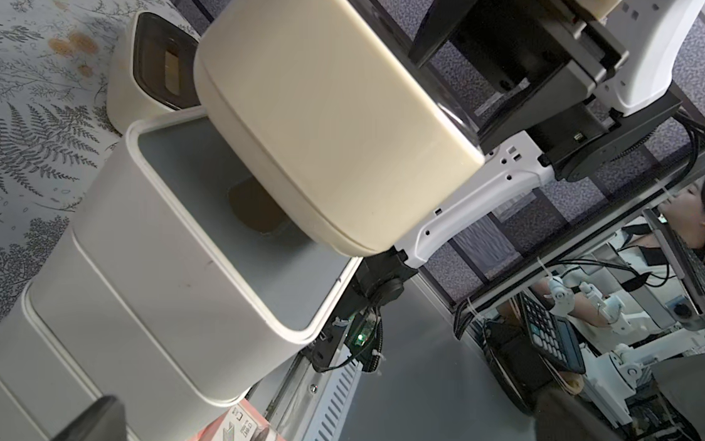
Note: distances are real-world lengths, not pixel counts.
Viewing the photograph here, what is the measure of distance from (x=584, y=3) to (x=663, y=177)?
63.1cm

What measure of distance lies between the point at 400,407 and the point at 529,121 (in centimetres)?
48.0

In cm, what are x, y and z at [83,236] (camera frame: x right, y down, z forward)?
(-12.6, 0.6, 19.2)

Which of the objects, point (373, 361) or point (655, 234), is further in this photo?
point (655, 234)

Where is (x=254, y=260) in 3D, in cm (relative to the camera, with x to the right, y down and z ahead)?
(-4.4, 1.6, 19.0)

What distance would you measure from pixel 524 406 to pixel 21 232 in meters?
0.859

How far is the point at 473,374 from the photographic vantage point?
817 mm

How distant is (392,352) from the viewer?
67.0 centimetres

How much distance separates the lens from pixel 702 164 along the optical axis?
674mm

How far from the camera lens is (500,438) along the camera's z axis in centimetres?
76.4

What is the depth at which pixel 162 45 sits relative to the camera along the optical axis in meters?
0.547

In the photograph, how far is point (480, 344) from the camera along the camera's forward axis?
35.93 inches

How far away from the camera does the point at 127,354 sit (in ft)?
0.684

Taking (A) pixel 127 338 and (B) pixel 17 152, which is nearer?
(A) pixel 127 338

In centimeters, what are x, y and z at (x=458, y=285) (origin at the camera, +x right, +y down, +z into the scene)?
(21.4, 12.0, 90.6)

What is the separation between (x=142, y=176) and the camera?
17.0cm

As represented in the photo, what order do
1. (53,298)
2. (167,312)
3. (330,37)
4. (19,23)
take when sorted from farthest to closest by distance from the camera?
(19,23) > (53,298) > (167,312) > (330,37)

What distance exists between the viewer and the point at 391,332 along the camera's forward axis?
2.284 ft

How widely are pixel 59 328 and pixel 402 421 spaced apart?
479mm

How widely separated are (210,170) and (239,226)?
3.1 cm

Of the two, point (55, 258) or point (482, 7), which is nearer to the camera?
point (55, 258)

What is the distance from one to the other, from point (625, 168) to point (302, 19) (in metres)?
0.782

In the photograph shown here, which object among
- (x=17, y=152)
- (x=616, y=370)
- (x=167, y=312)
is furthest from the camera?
(x=616, y=370)
